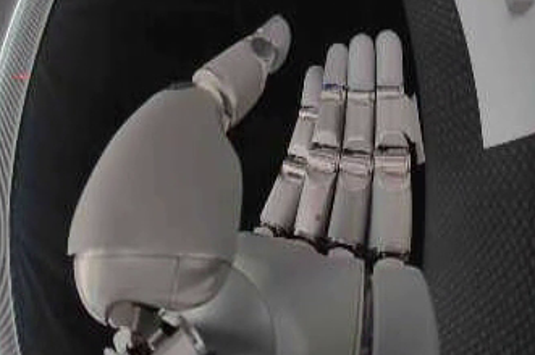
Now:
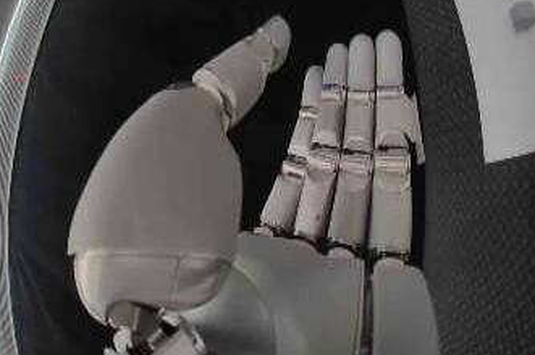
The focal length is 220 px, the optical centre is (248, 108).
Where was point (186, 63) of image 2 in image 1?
[186, 62]
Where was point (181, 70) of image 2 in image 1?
[182, 69]
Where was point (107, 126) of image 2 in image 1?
[107, 125]
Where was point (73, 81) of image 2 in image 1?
[73, 80]
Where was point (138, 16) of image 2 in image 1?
[137, 15]
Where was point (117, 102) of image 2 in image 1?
[117, 101]
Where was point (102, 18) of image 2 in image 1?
[102, 17]
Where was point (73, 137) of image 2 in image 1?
[73, 137]
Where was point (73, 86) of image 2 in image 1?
[73, 85]
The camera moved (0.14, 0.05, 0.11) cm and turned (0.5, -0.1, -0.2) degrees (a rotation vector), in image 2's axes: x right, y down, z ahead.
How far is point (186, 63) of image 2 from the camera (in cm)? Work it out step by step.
In image 1: (186, 62)
Lens distortion: too large to triangulate
Depth ≈ 65.8 cm
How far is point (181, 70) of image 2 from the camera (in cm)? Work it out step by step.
In image 1: (182, 69)
Lens distortion: too large to triangulate
Depth ≈ 65.8 cm
